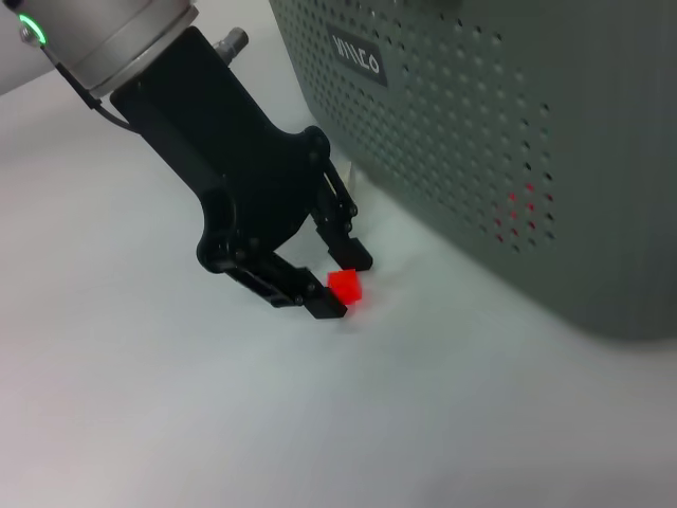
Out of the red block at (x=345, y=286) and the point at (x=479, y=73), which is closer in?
the point at (x=479, y=73)
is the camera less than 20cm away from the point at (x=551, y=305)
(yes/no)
no
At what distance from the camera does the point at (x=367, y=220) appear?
39.2cm
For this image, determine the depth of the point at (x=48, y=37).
23.1cm
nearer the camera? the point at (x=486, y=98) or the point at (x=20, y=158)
the point at (x=486, y=98)
